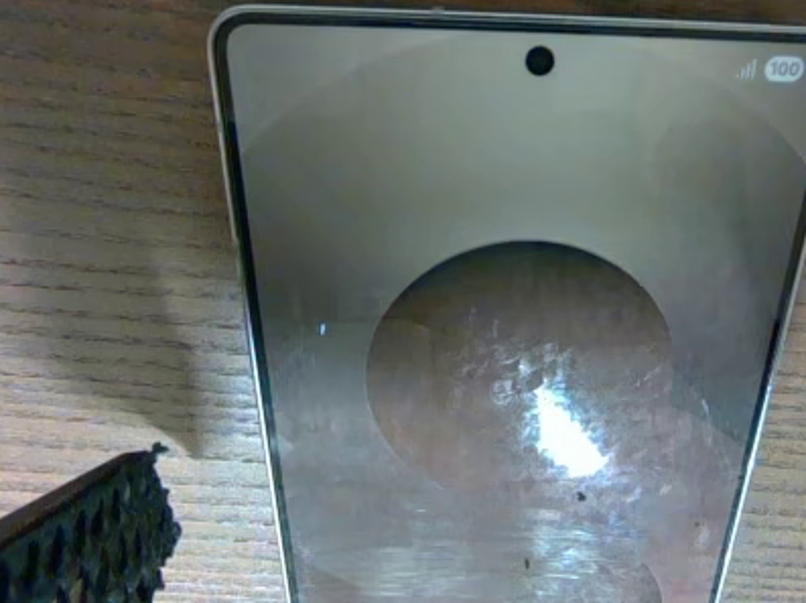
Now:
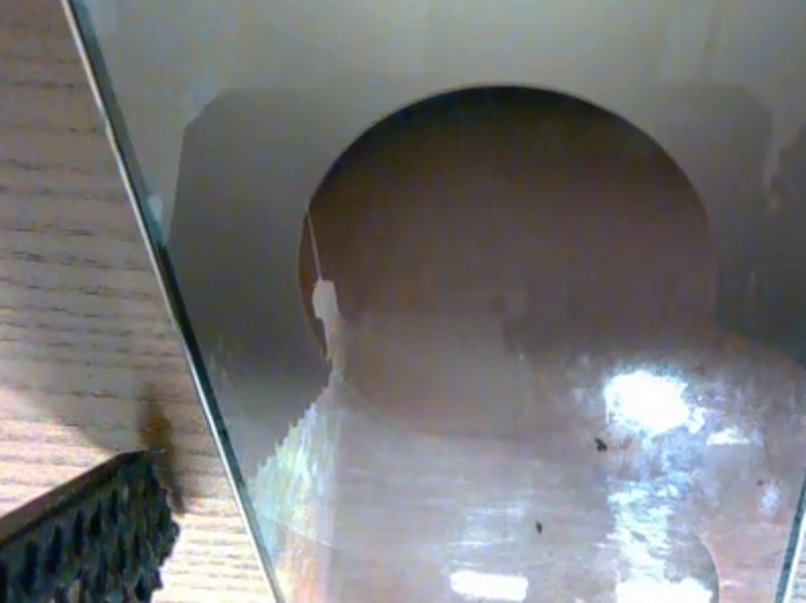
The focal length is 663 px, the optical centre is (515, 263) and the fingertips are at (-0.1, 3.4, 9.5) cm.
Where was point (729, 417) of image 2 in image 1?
[677, 474]
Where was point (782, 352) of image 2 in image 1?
[716, 426]
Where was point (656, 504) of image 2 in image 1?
[619, 542]
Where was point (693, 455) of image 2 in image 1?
[648, 503]
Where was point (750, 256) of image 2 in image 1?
[695, 357]
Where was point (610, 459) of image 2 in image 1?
[586, 507]
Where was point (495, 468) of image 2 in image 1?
[496, 515]
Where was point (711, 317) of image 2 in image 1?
[667, 399]
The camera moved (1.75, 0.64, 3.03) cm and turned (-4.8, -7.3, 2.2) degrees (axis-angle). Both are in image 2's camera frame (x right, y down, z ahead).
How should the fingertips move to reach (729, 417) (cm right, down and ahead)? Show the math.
In image 1: (677, 474)
Lens distortion: small
Without the rotation = (677, 474) rotated by (4.8, 7.3, -2.2) degrees = (772, 413)
Disparity in x = 772 - 729 = 43 px
Pixels from centre = 772 - 515 = 257 px
Depth = (focal length · move right - pixels from centre · move ahead) / disparity = (663 · 1.75 - 257 · 3.03) / 43 = (1160.25 - 778.71) / 43 = 381.54 / 43 = 8.9 cm
Right of the camera = (x - centre x) · depth / focal length = (729 - 515) · 8.9 / 663 = 2.9 cm
Down from the camera = (y - centre y) · depth / focal length = (417 - 263) · 8.9 / 663 = 2.1 cm
From the fingertips = (right, down, depth) - fingertips = (2.9, 2.1, 8.9) - (-0.1, 3.4, 9.5) = (3.0, -1.3, -0.6) cm
If I closed now, would that point be between the fingertips? maybe
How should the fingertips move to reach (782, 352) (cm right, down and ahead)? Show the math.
In image 1: (716, 426)
Lens distortion: small
Without the rotation = (716, 426) rotated by (4.8, 7.3, -2.2) degrees = (814, 365)
Disparity in x = 814 - 782 = 32 px
Pixels from centre = 814 - 515 = 299 px
Depth = (focal length · move right - pixels from centre · move ahead) / disparity = (663 · 1.75 - 299 · 3.03) / 32 = (1160.25 - 905.97) / 32 = 254.28 / 32 = 7.9 cm
Right of the camera = (x - centre x) · depth / focal length = (782 - 515) · 7.9 / 663 = 3.2 cm
Down from the camera = (y - centre y) · depth / focal length = (352 - 263) · 7.9 / 663 = 1.1 cm
From the fingertips = (right, down, depth) - fingertips = (3.2, 1.1, 7.9) - (-0.1, 3.4, 9.5) = (3.3, -2.3, -1.6) cm
If I closed now, would that point be between the fingertips? no
